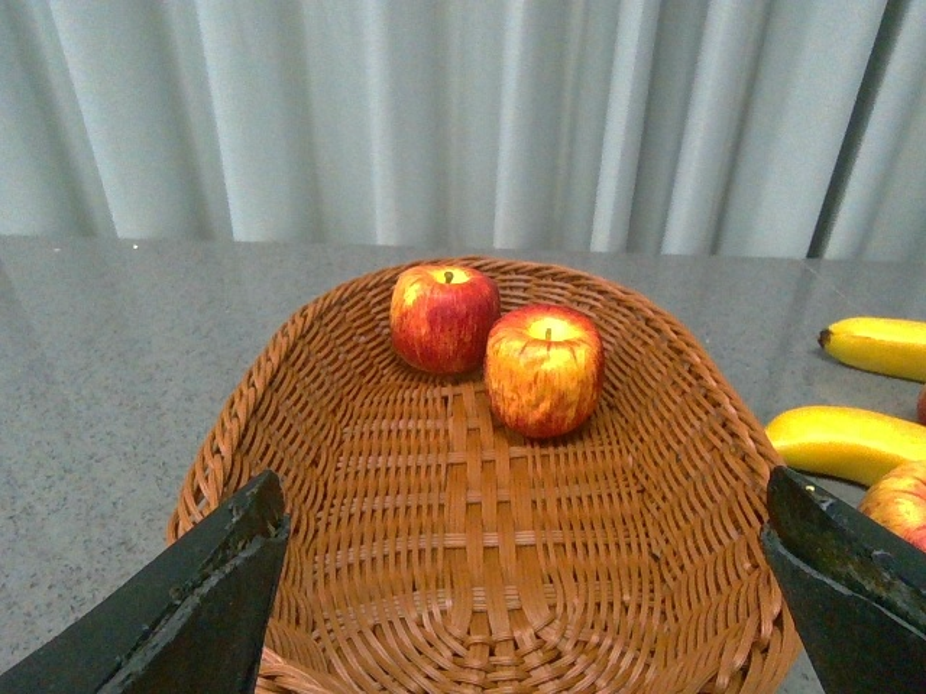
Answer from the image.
Which one, up or down in the camera frame, makes the tool point straight at the woven basket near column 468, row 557? Answer: down
If you want to line up with the red apple near column 894, row 499, is it a left or a right move? Answer: right
How far does the hand have to reach forward to get level with the woven basket? Report lengths in centimetres. Say it as you would aloud. Answer: ten centimetres
in gripper-cam coordinates, is the red apple near column 894, row 499 an up move or a down move? Answer: down
